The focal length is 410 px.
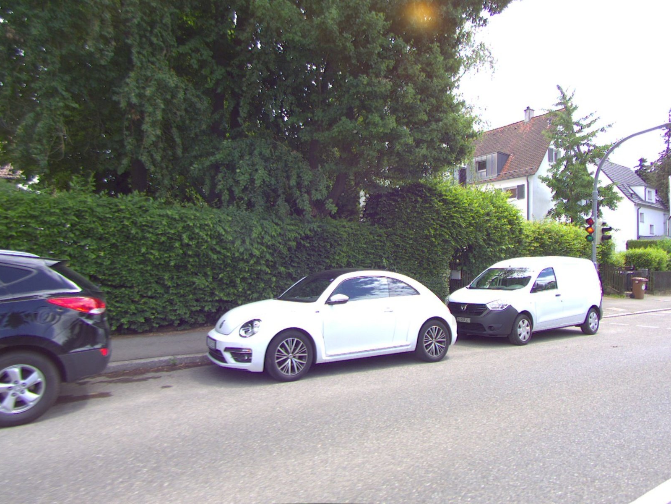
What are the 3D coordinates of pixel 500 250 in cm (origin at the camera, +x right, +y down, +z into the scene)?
(557, -6, 1411)

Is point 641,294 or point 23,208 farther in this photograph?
point 641,294

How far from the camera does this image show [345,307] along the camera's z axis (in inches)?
237

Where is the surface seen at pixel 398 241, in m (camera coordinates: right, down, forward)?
(1.74, -0.28, 11.57)

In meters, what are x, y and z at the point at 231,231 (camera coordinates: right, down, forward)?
(-2.23, -0.42, 8.81)

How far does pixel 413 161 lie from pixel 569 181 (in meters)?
18.2

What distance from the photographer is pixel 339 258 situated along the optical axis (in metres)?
10.3

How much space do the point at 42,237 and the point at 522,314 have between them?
29.9 feet

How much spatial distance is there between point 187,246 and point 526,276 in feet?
23.3

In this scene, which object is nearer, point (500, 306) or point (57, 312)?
point (57, 312)

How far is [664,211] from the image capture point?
143 ft

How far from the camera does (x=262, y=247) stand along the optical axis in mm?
9093

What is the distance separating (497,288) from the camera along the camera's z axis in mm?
8627

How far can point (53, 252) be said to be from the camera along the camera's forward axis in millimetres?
7178

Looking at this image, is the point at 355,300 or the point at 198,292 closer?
the point at 355,300

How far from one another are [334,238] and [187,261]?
358 cm

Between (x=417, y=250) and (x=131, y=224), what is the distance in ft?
24.9

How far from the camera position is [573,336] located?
9054 millimetres

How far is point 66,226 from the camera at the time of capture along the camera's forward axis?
283 inches

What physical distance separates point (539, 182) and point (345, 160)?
21304 mm

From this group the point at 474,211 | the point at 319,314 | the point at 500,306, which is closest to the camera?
the point at 319,314

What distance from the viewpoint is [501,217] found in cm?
1387

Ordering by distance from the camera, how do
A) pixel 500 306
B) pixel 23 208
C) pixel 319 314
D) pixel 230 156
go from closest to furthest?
pixel 319 314 < pixel 23 208 < pixel 500 306 < pixel 230 156
